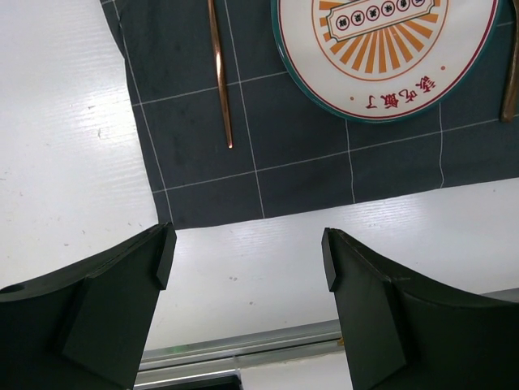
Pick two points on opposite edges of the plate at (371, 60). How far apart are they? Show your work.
Physical size ~ 17.6 cm
Edge pixels: (283, 60), (475, 60)
Size in pixels = 475 - 283 = 192 px
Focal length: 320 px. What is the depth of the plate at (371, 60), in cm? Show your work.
Depth = focal length * physical size / size in pixels = 320 * 17.6 / 192 = 29.3 cm
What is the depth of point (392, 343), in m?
0.076
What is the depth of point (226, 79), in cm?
30.2
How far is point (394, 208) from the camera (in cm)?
35.3
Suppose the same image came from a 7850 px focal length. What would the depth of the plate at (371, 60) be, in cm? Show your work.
Depth = focal length * physical size / size in pixels = 7850 * 17.6 / 192 = 719.6 cm
